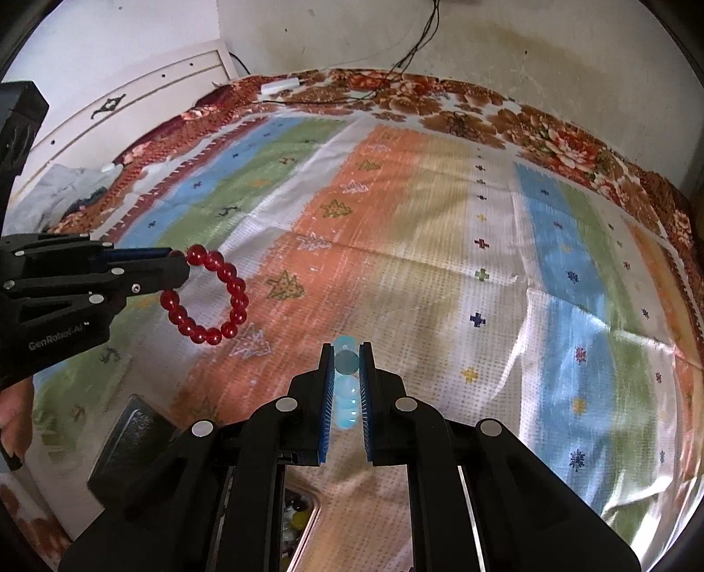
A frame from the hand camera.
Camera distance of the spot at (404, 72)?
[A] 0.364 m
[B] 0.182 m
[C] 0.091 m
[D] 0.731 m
[D]
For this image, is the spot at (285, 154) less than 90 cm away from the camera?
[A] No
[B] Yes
[B]
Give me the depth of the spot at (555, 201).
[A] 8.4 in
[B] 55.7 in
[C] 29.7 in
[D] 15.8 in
[D]
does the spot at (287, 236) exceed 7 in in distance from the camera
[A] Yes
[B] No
[A]
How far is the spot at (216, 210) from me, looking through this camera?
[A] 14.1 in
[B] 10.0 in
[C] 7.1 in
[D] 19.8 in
[A]
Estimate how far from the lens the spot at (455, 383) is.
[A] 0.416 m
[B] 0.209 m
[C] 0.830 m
[B]
